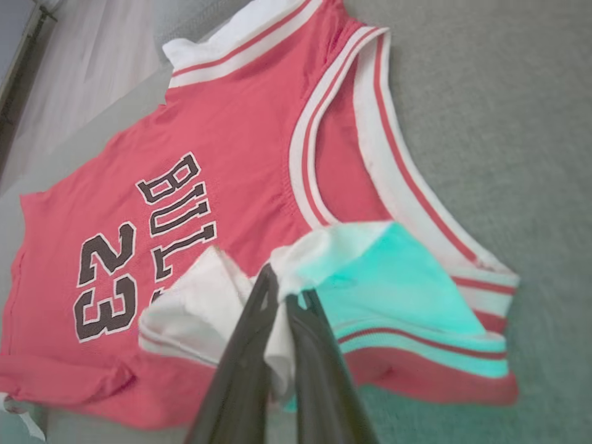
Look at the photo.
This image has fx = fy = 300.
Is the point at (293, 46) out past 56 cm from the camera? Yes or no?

no

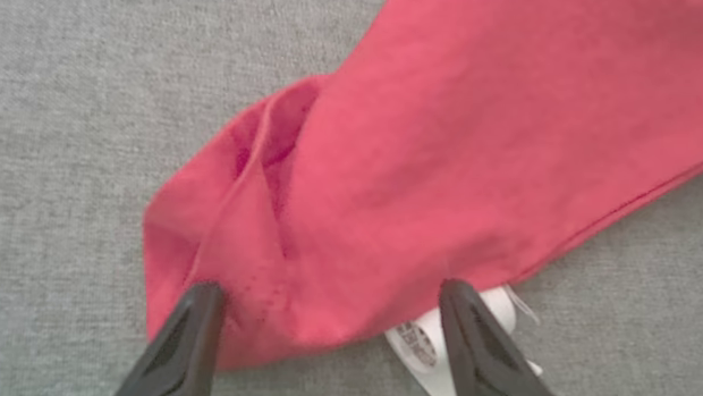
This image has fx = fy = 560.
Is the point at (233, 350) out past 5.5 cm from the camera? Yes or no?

yes

